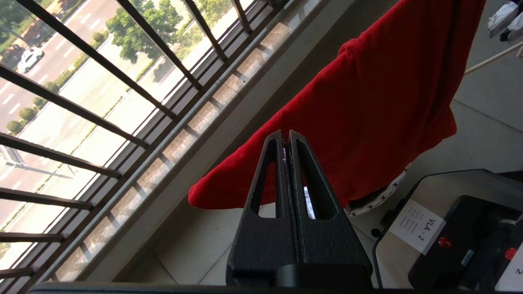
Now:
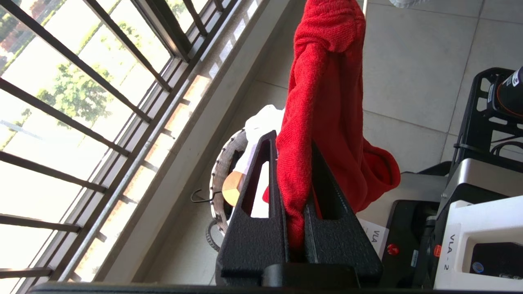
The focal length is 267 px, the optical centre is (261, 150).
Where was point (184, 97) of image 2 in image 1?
[261, 43]
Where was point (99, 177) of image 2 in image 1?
[171, 103]
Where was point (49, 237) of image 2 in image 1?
[121, 146]
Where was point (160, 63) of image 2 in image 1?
[246, 2]
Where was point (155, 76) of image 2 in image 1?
[239, 13]
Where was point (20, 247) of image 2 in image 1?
[100, 148]
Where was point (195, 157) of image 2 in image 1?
[258, 106]
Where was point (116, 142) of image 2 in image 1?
[191, 72]
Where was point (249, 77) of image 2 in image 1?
[328, 36]
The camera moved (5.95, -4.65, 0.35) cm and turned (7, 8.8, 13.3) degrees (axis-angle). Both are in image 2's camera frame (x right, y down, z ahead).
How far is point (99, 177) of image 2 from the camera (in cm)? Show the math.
In image 1: (171, 103)
Lens distortion: small
Without the rotation = (171, 103) rotated by (-7, -8.8, -13.3) degrees = (119, 162)
Shift in x = 119 − 99 = 20 px
Pixels from centre = 119 − 261 = -142 px
Depth = (focal length × move right − pixels from centre × move ahead) ÷ shift = (267 × 5.95 − (-142) × 0.35) ÷ 20 = (1588.65 − (-49.7)) ÷ 20 = 1638.35 ÷ 20 = 81.9 cm
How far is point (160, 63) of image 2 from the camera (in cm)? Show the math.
In image 1: (246, 2)
Lens distortion: small
Without the rotation = (246, 2) rotated by (-7, -8.8, -13.3) degrees = (177, 50)
Shift in x = 177 − 160 = 17 px
Pixels from centre = 177 − 261 = -84 px
Depth = (focal length × move right − pixels from centre × move ahead) ÷ shift = (267 × 5.95 − (-84) × 0.35) ÷ 17 = (1588.65 − (-29.4)) ÷ 17 = 1618.05 ÷ 17 = 95.2 cm
